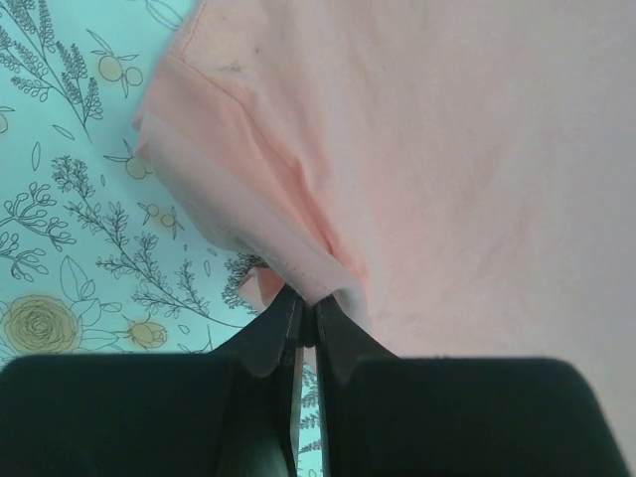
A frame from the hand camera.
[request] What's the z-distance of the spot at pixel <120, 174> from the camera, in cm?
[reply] The spot at pixel <120, 174> sits about 19.7 centimeters away.
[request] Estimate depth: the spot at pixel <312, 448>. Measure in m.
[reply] Maybe 0.251 meters.
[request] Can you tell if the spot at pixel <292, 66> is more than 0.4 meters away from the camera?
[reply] No
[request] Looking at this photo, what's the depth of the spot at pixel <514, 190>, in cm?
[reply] About 22.4 centimeters from the camera.
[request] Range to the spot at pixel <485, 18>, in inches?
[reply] The spot at pixel <485, 18> sits about 7.8 inches away.
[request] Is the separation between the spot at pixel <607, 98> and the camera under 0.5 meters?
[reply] Yes
